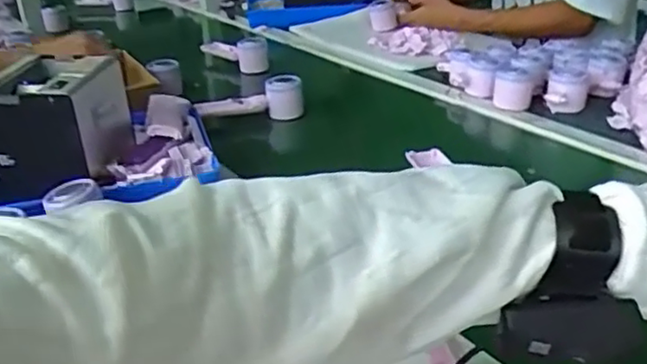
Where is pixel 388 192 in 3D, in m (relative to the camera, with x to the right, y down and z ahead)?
(0.033, 0.005, 0.334)

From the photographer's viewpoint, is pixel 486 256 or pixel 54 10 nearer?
pixel 486 256

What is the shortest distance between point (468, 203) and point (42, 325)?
8.07 inches

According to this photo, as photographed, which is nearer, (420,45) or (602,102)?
(602,102)

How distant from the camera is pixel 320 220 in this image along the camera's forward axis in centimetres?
32.2

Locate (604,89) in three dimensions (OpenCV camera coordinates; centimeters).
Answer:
(42.5, -14.0, 100.4)

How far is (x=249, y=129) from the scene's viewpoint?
3.259ft

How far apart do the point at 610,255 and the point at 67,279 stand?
0.27 meters

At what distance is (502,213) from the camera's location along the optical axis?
13.25 inches

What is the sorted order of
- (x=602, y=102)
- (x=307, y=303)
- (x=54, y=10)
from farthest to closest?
(x=54, y=10), (x=602, y=102), (x=307, y=303)

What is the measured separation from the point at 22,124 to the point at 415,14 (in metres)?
0.88

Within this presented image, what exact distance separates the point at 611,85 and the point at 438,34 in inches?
13.79

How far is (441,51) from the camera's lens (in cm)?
118.5

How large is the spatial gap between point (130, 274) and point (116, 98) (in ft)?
1.80

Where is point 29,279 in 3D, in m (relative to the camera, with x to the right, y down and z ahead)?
(-0.110, 0.036, 0.242)

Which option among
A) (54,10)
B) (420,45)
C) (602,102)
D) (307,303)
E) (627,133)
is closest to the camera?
(307,303)

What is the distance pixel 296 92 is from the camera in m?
1.00

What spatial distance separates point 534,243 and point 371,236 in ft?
0.30

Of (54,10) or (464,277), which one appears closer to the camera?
(464,277)

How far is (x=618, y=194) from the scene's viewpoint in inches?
14.30

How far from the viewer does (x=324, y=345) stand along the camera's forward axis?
1.022ft

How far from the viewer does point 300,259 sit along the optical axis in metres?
0.31

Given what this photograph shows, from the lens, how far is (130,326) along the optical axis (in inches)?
10.09
